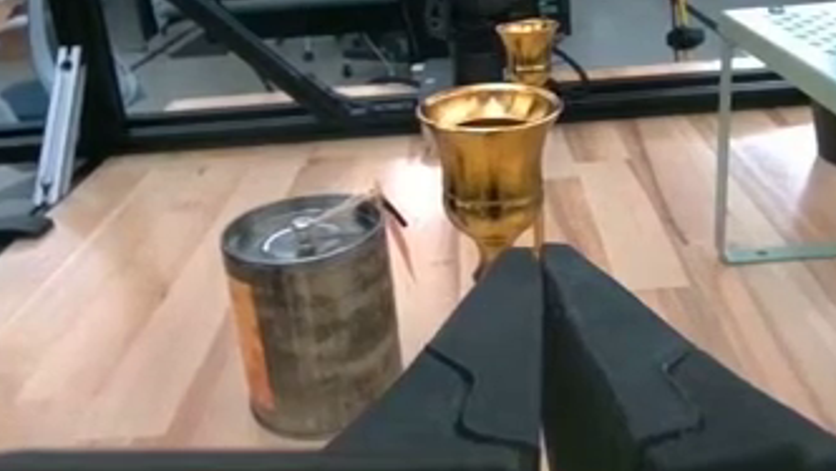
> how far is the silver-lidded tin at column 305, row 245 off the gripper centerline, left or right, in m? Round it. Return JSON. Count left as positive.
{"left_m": 0.08}
